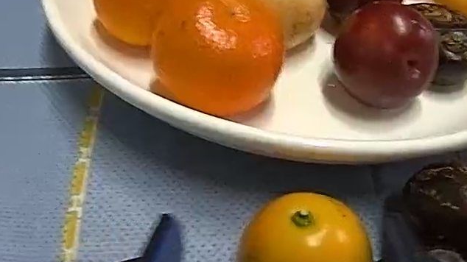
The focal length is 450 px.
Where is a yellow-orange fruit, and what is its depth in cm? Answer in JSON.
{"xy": [304, 260], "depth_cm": 10.5}
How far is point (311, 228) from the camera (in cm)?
10.8
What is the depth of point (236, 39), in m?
0.142
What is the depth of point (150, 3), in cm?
16.1
